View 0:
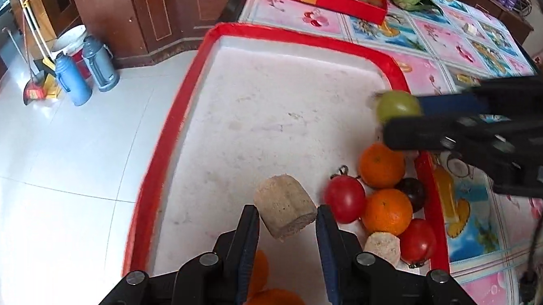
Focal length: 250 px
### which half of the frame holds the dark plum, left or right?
Right

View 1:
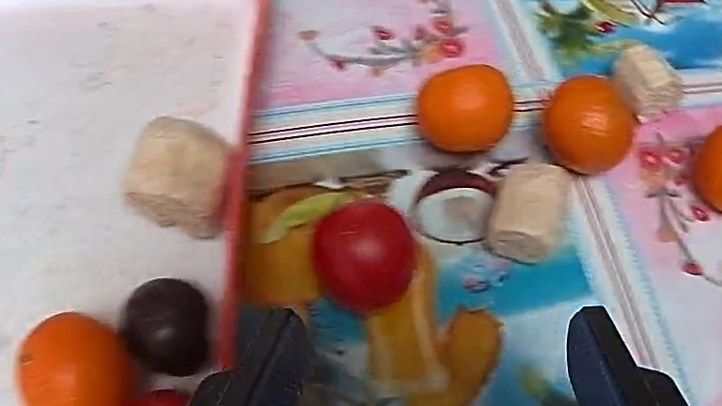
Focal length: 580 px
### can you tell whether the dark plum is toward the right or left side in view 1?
Left

